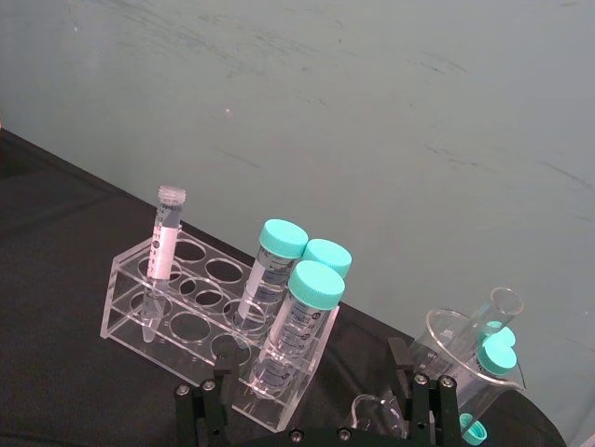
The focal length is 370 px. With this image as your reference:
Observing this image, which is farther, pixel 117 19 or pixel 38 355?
pixel 117 19

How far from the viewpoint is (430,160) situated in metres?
0.683

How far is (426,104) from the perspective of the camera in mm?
649

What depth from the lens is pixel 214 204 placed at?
86.0 cm

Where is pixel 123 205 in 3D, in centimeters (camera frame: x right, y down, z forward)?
(-21.0, -2.1, 44.1)

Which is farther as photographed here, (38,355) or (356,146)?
(356,146)

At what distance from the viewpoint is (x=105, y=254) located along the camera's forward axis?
365mm

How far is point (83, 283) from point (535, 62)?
2.282ft

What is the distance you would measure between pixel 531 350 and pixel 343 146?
0.573 metres

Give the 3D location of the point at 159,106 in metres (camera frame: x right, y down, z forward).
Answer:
(-0.303, -0.257, 0.805)

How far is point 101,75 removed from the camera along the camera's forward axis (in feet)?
2.666

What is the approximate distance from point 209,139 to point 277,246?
2.011 feet

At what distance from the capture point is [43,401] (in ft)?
0.757

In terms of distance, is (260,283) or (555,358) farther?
(555,358)

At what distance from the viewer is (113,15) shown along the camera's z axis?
2.487 feet

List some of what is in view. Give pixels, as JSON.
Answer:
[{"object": "rack", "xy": [130, 308]}]

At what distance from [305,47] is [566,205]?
1.786ft

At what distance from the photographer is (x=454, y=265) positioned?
0.742 metres
